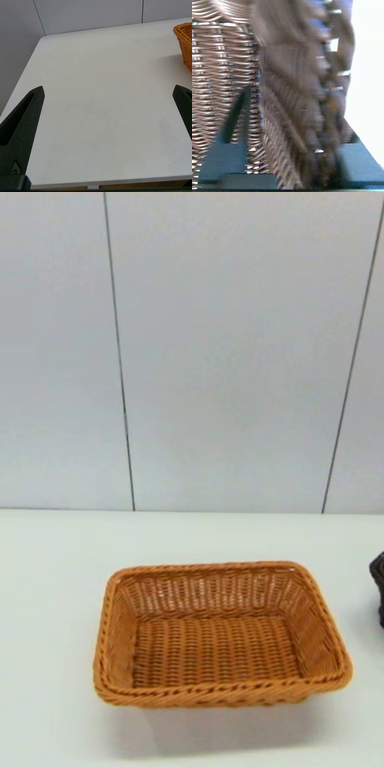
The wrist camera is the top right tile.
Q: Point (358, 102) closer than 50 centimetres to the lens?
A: yep
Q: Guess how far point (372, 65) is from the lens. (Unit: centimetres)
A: 20.7 centimetres
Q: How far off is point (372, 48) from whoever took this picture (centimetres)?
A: 19.8 centimetres
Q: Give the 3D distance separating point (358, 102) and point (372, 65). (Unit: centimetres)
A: 4.7 centimetres
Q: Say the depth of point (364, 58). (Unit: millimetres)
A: 202 millimetres
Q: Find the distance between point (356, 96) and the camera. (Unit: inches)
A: 8.7 inches
